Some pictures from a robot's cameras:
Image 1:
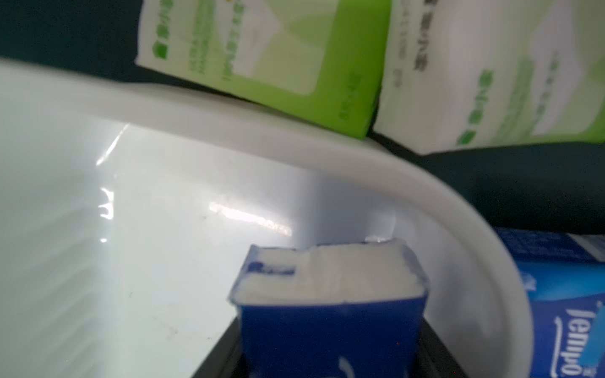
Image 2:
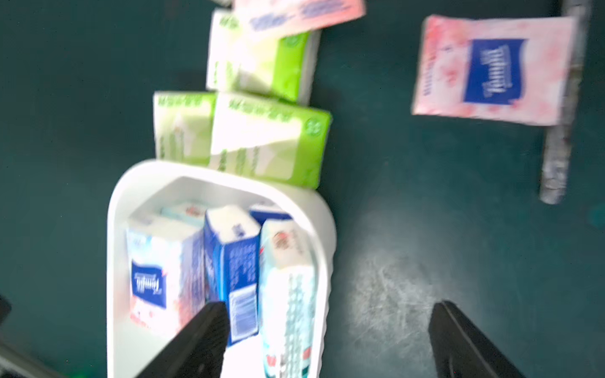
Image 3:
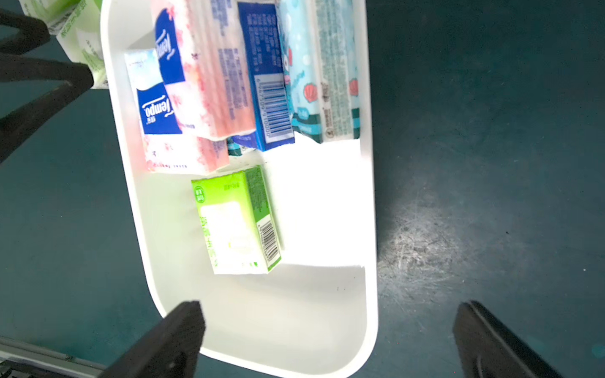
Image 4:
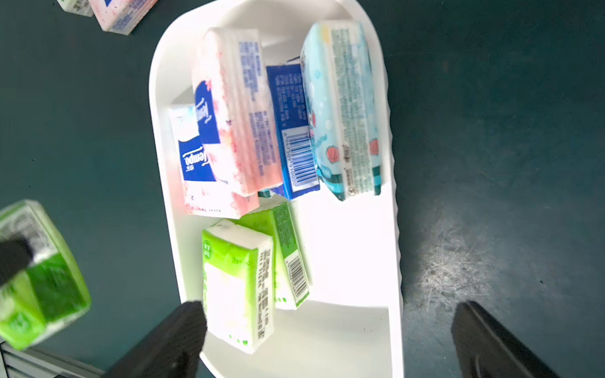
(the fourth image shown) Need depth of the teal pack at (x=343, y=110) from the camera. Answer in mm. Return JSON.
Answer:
{"result_mm": 124}
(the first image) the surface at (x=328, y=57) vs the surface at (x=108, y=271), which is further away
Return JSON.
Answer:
{"result": "surface at (x=108, y=271)"}
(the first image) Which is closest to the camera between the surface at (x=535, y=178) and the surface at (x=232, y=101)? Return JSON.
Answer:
{"result": "surface at (x=232, y=101)"}
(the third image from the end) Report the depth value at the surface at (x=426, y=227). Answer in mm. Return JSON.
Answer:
{"result_mm": 204}
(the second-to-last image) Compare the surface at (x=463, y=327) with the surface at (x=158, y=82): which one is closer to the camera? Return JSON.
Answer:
{"result": "surface at (x=463, y=327)"}
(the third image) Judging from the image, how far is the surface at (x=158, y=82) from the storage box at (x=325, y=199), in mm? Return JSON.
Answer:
{"result_mm": 135}
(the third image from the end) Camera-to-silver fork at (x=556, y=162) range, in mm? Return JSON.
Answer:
{"result_mm": 162}
